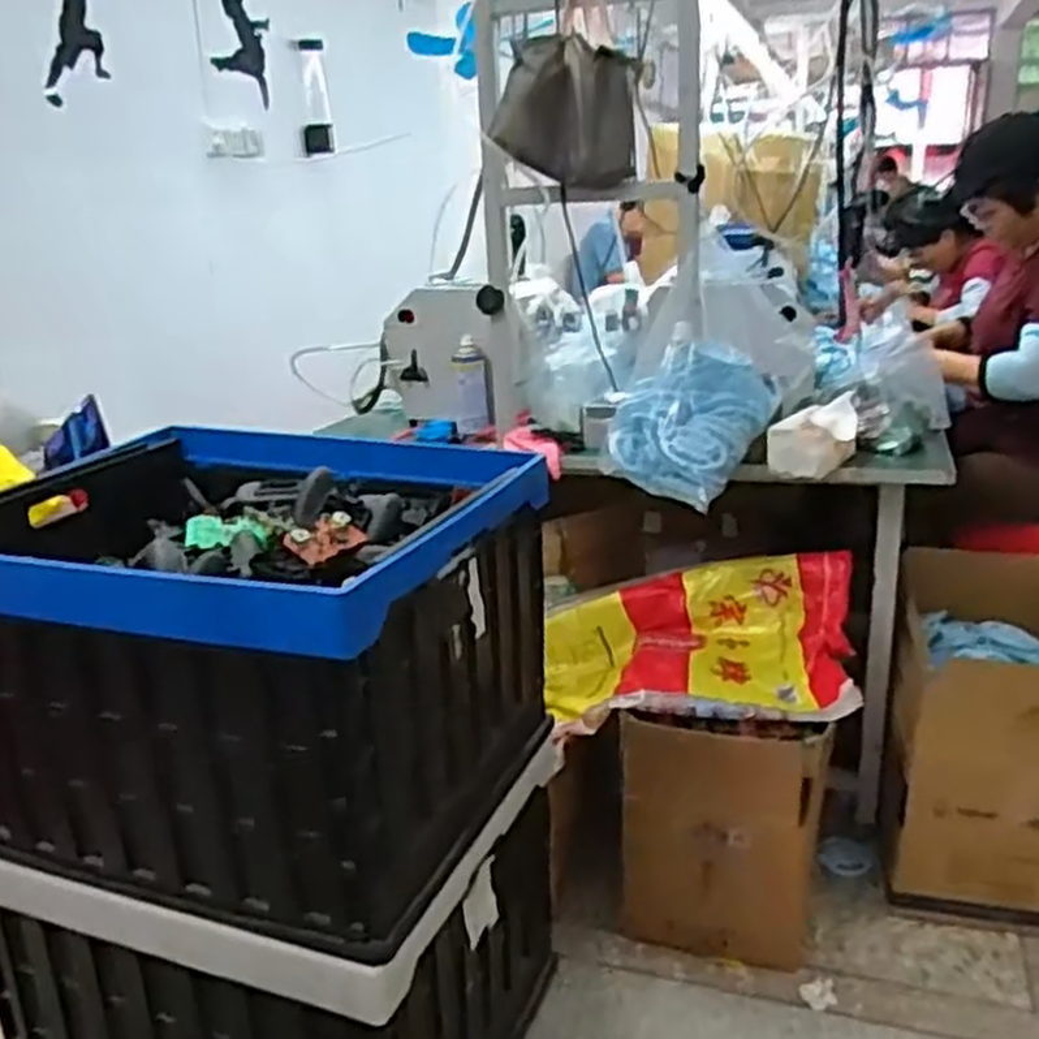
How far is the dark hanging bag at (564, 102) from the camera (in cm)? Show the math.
Edge pixels: (563, 34), (564, 188)
Physical span ≈ 23.1 cm
Span in pixels = sqrt((564 - 563)^2 + (188 - 34)^2) = 154 px
Focal length ≈ 960 px
Distance = focal length * physical span / span in pixels = 960 * 23.1 / 154 = 144.0 cm
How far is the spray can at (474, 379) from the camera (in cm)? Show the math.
Edge pixels: (468, 334), (474, 434)
Physical span ≈ 19.1 cm
Span in pixels = sqrt((474 - 468)^2 + (434 - 334)^2) = 100 px
Distance = focal length * physical span / span in pixels = 960 * 19.1 / 100 = 183.4 cm
